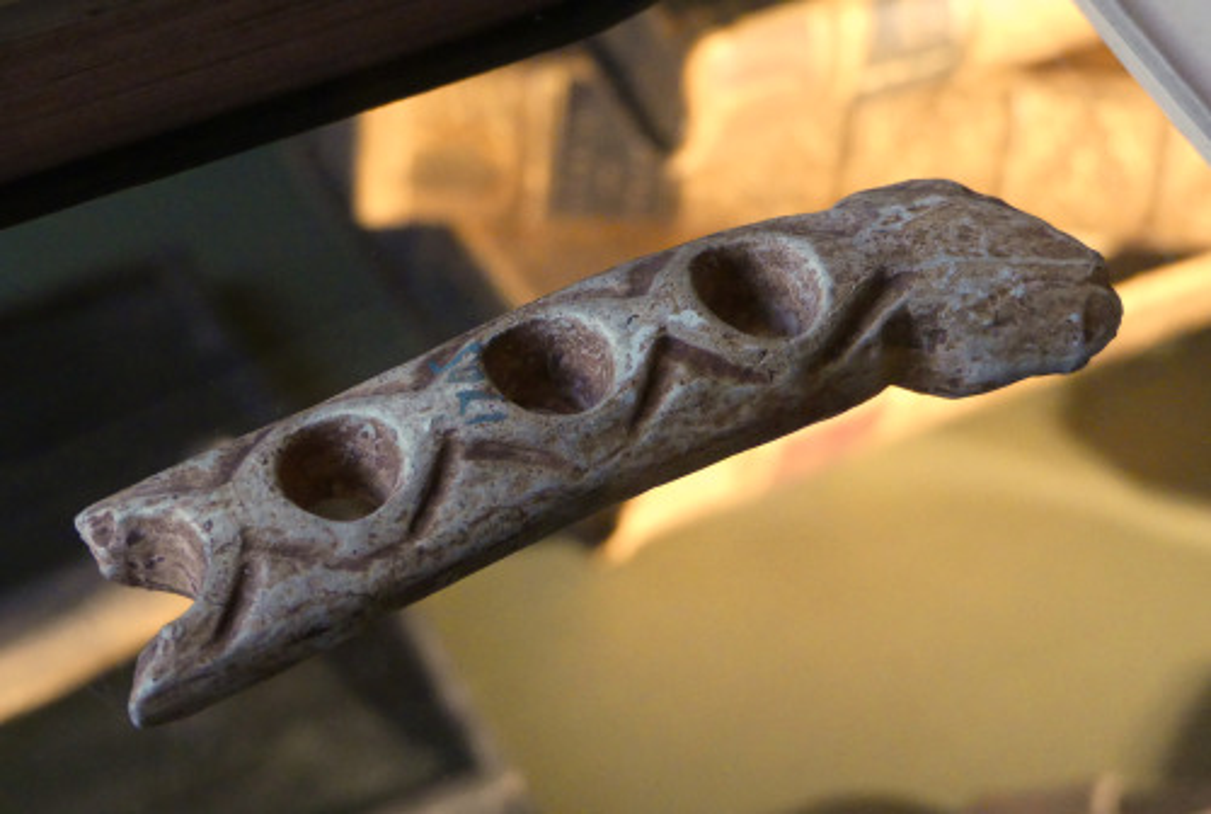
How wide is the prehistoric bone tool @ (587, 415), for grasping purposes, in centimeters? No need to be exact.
2 centimeters

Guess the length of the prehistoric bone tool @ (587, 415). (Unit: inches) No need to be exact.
4 inches

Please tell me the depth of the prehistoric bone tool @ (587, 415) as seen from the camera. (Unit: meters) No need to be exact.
0.25 meters

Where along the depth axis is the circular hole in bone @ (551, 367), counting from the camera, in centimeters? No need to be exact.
26 centimeters

